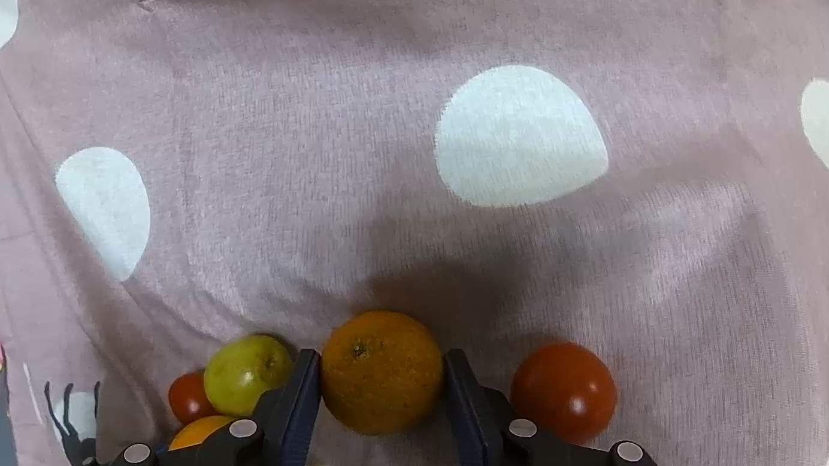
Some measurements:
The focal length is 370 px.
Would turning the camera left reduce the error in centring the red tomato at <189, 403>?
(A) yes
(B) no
(A)
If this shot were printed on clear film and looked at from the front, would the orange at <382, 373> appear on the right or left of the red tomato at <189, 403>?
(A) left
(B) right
(B)
